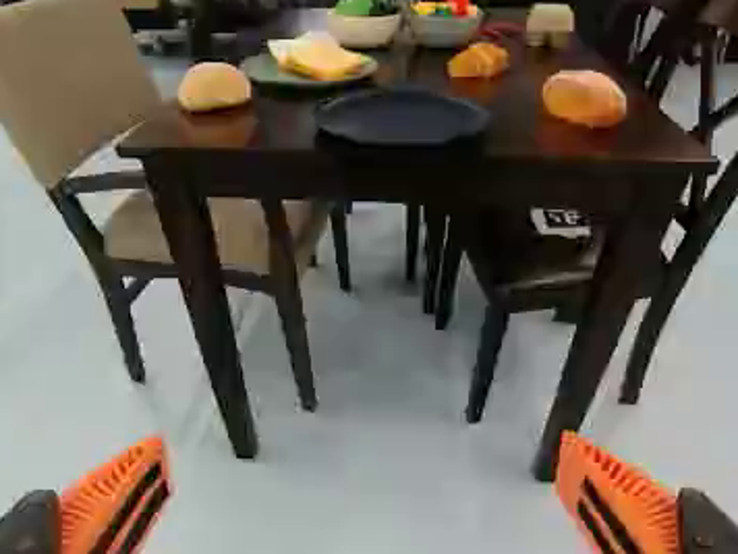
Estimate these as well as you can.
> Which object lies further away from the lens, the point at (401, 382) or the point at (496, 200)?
The point at (401, 382)
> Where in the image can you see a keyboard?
Not in view
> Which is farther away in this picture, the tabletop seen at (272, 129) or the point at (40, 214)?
The point at (40, 214)
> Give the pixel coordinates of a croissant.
(479, 59)
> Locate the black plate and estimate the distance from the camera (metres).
(405, 119), 0.733 m
